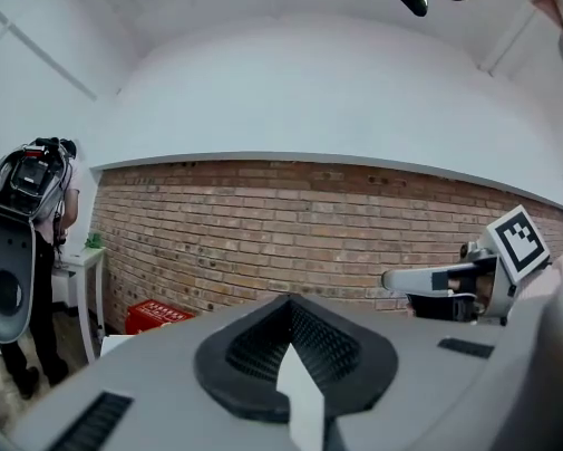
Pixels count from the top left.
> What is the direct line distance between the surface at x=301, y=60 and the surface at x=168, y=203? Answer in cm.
128.1 centimetres
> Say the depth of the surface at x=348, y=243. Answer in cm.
79.6 centimetres
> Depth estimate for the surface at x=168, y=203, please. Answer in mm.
973 millimetres
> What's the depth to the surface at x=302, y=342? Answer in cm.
9.5 centimetres
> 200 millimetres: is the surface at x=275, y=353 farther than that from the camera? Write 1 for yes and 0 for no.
0
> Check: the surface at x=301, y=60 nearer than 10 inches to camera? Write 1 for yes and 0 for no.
0
